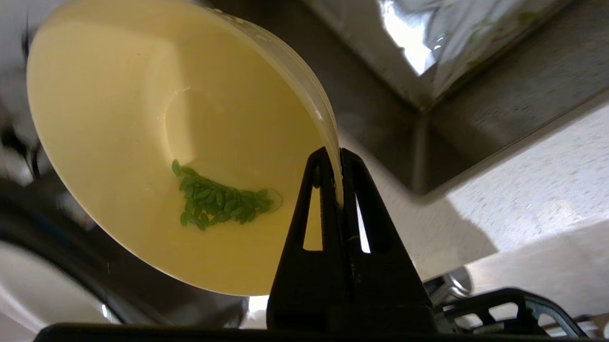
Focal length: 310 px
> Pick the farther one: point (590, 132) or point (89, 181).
point (590, 132)
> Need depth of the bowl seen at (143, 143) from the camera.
18.5 cm
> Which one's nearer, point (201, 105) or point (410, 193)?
point (201, 105)
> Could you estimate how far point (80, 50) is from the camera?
13.7 cm
